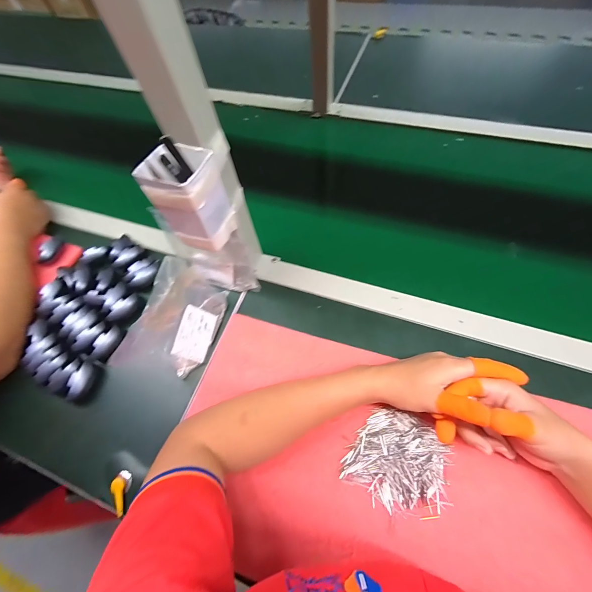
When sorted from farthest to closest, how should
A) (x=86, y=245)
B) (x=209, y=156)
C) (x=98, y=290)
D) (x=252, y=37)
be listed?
(x=252, y=37) > (x=86, y=245) > (x=98, y=290) > (x=209, y=156)

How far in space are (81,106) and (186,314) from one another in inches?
41.61

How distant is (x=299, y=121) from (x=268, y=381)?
0.609m

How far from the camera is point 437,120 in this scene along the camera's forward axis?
63.9cm

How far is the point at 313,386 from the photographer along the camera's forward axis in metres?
0.328

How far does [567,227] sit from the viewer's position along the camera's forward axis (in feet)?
1.752

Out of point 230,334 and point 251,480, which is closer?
point 251,480

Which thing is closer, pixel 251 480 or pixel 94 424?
pixel 251 480

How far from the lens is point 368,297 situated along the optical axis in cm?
43.2

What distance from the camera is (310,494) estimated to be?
1.076 ft

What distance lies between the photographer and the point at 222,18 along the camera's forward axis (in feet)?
4.198

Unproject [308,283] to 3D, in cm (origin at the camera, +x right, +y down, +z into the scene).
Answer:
(2.0, -2.0, 45.7)

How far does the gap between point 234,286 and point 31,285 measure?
35.9 centimetres

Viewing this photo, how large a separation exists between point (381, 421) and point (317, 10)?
666 mm

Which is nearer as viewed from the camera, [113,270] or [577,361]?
[577,361]

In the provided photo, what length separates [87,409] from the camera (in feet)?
1.319

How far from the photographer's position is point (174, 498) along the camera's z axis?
220 mm

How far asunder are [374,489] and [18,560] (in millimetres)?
1193

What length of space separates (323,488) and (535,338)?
0.337 metres

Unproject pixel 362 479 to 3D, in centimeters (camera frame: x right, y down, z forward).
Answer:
(7.6, 21.2, 32.7)

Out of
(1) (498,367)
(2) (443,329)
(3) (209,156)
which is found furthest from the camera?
(2) (443,329)

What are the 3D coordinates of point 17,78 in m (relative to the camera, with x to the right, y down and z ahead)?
(-0.851, -0.666, 0.871)

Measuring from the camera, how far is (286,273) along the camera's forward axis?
0.468 metres
